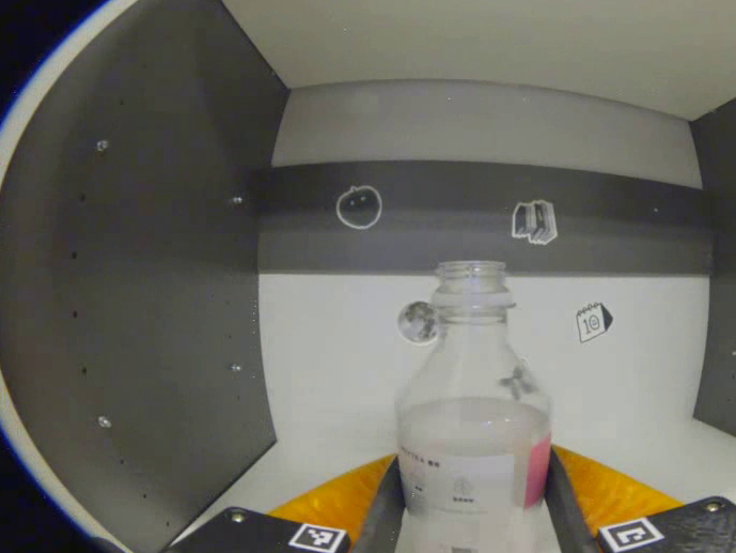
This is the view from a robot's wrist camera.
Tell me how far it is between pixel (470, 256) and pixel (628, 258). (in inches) 6.6 in
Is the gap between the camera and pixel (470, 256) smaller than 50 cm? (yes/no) Yes
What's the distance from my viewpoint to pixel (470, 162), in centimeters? 29.8 cm
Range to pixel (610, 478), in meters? 0.086 m
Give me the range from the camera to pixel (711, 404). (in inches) 8.7 in
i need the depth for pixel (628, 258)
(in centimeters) 26.8 cm
